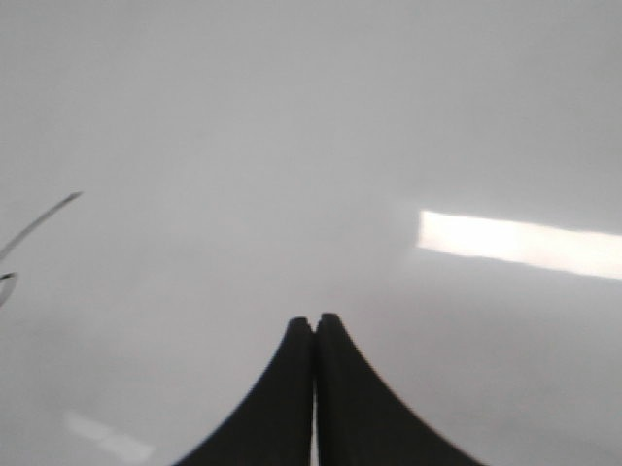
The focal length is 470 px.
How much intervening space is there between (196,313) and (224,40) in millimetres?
201

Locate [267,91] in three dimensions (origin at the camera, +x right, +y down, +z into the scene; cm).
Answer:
(-3.1, -8.7, 31.5)

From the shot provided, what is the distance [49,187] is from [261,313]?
19.7 centimetres

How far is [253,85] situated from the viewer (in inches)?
12.66

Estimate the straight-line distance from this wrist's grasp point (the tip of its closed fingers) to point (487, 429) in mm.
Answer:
119

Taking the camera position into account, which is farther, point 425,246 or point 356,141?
point 356,141

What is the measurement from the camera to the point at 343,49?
31.0cm

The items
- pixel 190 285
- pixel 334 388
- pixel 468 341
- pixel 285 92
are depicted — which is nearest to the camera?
pixel 334 388

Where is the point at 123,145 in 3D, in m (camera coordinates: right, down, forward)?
(-0.134, -0.055, 0.336)

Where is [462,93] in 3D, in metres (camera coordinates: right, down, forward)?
(0.082, -0.072, 0.268)

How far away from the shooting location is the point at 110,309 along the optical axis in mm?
283

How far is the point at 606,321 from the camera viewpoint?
7.89 inches

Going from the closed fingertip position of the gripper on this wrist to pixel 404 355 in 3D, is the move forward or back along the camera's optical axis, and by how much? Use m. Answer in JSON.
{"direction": "forward", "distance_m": 0.103}

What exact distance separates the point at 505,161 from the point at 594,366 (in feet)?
0.339

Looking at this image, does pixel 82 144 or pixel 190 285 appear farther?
pixel 82 144

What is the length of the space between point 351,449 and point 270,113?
0.873 feet

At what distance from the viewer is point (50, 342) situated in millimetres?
286

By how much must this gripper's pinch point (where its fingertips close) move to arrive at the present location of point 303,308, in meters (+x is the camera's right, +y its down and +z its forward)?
(-0.007, 0.012, 0.129)

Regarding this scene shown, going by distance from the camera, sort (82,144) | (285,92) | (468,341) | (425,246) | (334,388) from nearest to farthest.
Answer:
1. (334,388)
2. (468,341)
3. (425,246)
4. (285,92)
5. (82,144)

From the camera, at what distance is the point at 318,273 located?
0.823 ft

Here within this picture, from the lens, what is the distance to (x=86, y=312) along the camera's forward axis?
0.944 feet

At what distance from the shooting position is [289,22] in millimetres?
336

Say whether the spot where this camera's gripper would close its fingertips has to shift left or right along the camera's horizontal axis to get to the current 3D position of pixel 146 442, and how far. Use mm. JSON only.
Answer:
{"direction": "left", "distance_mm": 87}

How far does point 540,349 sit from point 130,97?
1.026ft

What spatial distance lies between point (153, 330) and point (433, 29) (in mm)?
244

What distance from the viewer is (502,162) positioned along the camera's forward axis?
9.60 inches

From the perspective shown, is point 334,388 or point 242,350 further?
point 242,350
